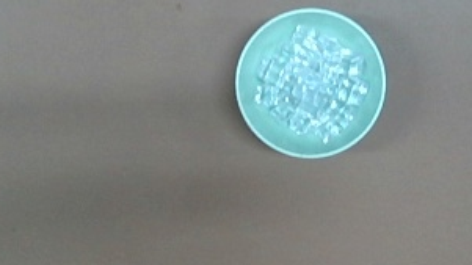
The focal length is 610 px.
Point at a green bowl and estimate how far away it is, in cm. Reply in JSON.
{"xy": [309, 82], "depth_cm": 57.1}
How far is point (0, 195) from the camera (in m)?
0.610
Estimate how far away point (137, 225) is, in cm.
61.6
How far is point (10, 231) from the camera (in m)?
0.616
